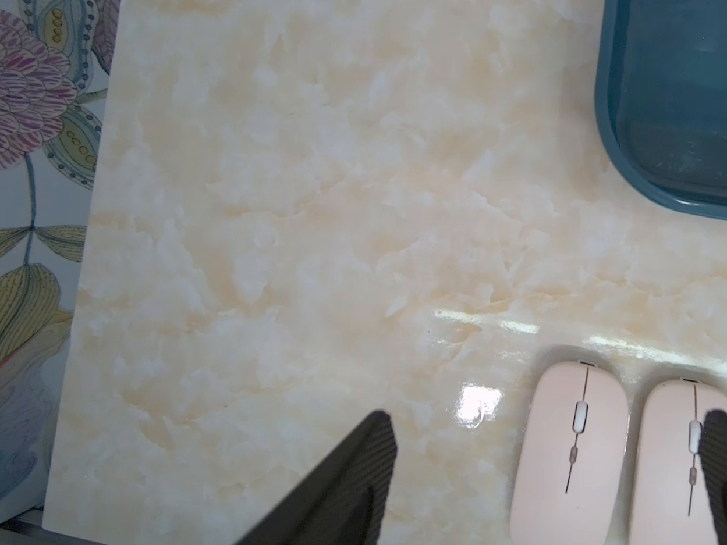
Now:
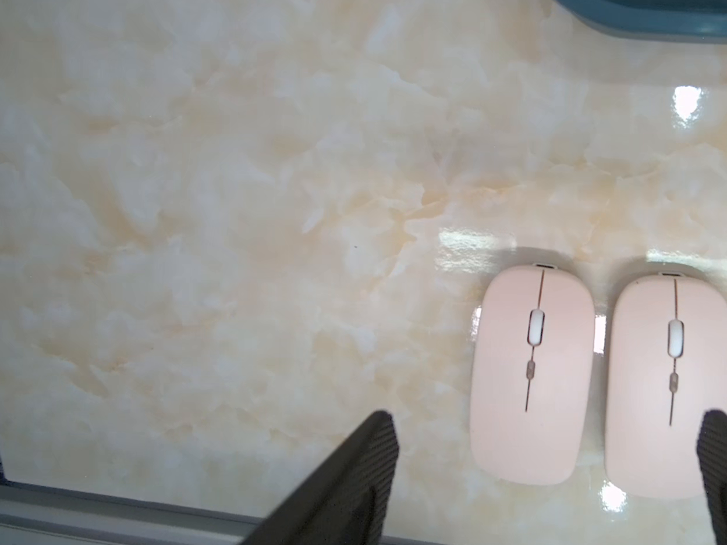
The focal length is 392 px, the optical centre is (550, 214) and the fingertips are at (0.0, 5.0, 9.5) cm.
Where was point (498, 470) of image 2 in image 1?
out of view
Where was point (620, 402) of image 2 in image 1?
[645, 491]
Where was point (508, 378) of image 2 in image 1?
[553, 460]
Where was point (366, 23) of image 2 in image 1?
[467, 160]
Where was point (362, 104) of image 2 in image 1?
[453, 218]
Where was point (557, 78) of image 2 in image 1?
[608, 215]
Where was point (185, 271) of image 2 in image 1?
[275, 338]
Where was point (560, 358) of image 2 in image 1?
[597, 446]
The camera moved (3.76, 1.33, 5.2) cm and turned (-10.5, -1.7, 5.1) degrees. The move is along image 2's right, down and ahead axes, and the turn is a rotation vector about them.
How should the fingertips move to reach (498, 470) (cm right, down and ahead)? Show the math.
In image 1: out of view, so can't triangulate
Depth ≈ 20.4 cm
Right of the camera ≈ -2.7 cm
Down from the camera ≈ 12.5 cm
Offset = (right, down, depth) - fingertips = (-2.7, 12.5, 20.4) - (0.0, 5.0, 9.5) = (-2.7, 7.5, 10.9) cm
Between the fingers? no
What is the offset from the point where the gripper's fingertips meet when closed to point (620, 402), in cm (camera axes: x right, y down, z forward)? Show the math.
In image 1: (645, 491)
Lens distortion: small
Without the rotation = (645, 491) rotated by (10.5, 1.7, -5.1) degrees = (666, 388)
Shift in x = 666 - 620 = 46 px
Pixels from centre = 666 - 550 = 116 px
Depth = (focal length · move right - pixels from centre · move ahead) / shift = (392 · 3.76 - 116 · 5.2) / 46 = (1473.92 - 603.2) / 46 = 870.72 / 46 = 18.9 cm
Right of the camera ≈ 3.4 cm
Down from the camera ≈ 8.5 cm
Offset = (right, down, depth) - fingertips = (3.4, 8.5, 18.9) - (0.0, 5.0, 9.5) = (3.4, 3.5, 9.4) cm
Between the fingers? no
